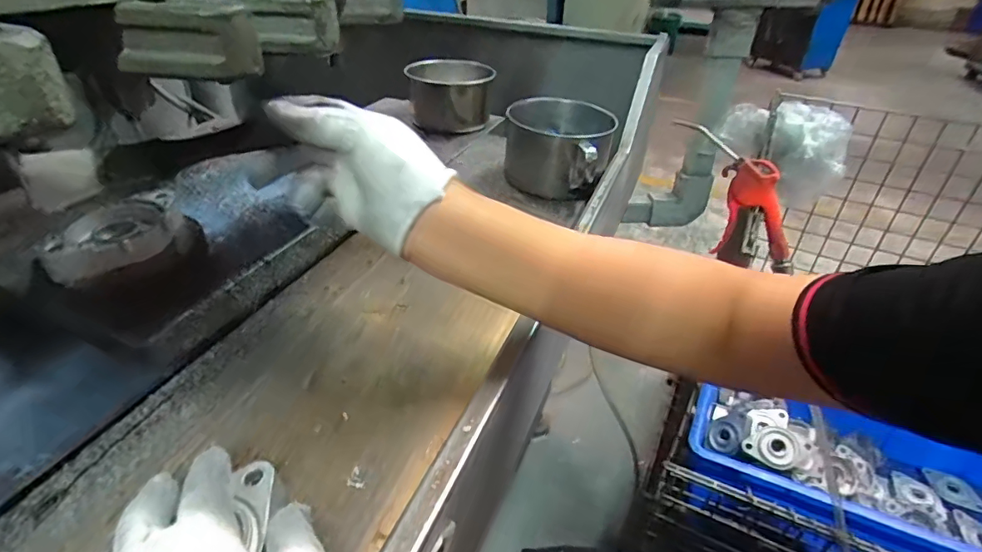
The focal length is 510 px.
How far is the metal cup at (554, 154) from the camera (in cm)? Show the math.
Opposite edges: (505, 145), (613, 145)
Physical size ~ 13.9 cm
Apparent size = 613 - 505 = 108 px
Depth = focal length * physical size / apparent size = 510 * 13.9 / 108 = 65.6 cm
